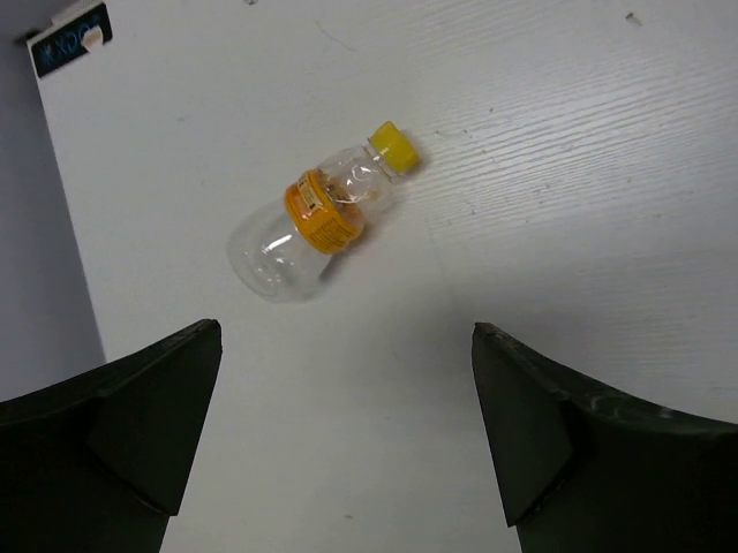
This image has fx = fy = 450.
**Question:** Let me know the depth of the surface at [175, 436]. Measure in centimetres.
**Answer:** 11.5 centimetres.

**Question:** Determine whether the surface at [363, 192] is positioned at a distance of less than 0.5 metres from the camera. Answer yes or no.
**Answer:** Yes.

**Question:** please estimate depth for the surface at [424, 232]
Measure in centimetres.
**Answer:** 32.1 centimetres.

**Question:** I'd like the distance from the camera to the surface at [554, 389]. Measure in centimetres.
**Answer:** 8.8 centimetres.

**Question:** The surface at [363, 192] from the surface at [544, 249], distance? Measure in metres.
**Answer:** 0.123 metres.

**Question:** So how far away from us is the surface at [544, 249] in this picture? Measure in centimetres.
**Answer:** 29.2 centimetres.

